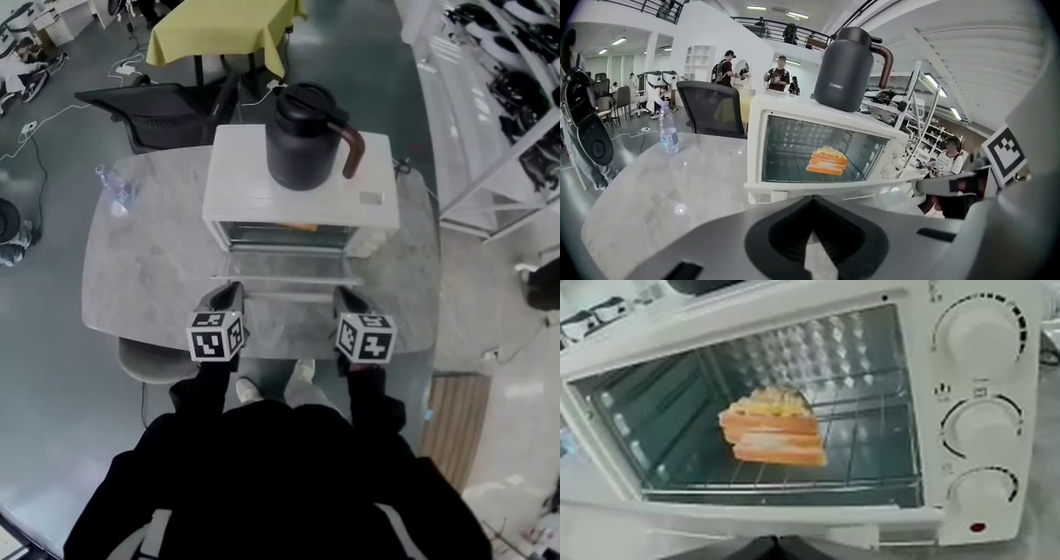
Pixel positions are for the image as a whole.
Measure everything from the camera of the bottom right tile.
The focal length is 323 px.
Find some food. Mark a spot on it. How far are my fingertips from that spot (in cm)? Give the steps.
Where the fingertips would meet: pixel (760, 528), depth: about 10.7 cm
Food: pixel (776, 429), depth: about 30.4 cm
Forward = object depth - fingertip depth = 30.4 - 10.7 = 19.7 cm
Right of the fingertips: about 0.3 cm
Down from the fingertips: about -0.2 cm
Distance = sqrt(forward^2 + right^2 + down^2) = sqrt(19.7^2 + 0.3^2 + (-0.2)^2) = 19.7 cm
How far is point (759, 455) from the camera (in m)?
0.334
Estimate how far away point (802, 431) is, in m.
0.292
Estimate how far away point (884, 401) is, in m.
0.472
